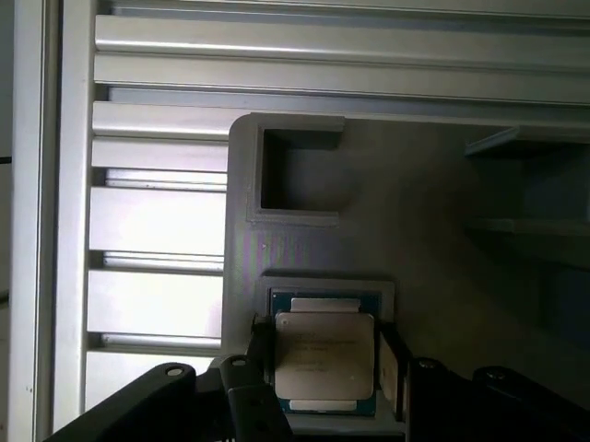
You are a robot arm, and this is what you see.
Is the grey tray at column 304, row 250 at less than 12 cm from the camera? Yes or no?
No
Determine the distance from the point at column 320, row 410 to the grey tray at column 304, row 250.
Roughly 7.0 cm in a straight line.
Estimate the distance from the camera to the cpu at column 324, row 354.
Looks like 15.5 cm.
